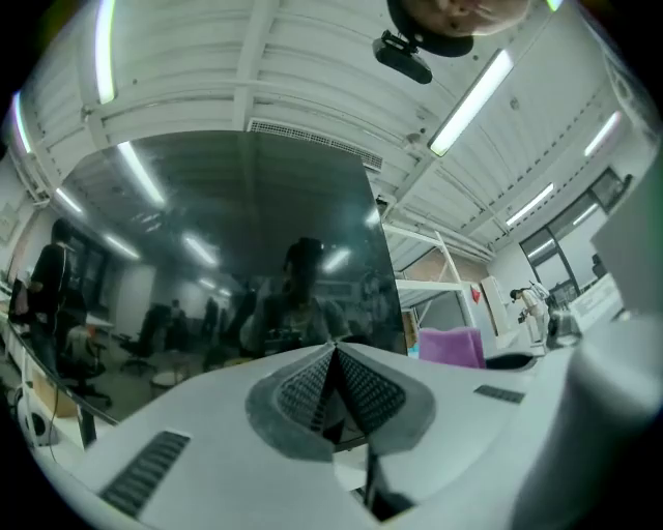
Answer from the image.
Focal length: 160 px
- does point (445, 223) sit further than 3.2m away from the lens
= no
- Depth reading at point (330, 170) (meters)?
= 0.38
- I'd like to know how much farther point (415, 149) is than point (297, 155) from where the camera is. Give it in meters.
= 0.66
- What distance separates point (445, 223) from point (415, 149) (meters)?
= 1.82
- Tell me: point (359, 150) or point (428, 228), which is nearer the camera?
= point (359, 150)
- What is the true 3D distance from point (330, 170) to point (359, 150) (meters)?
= 1.18
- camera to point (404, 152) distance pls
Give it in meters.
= 1.38
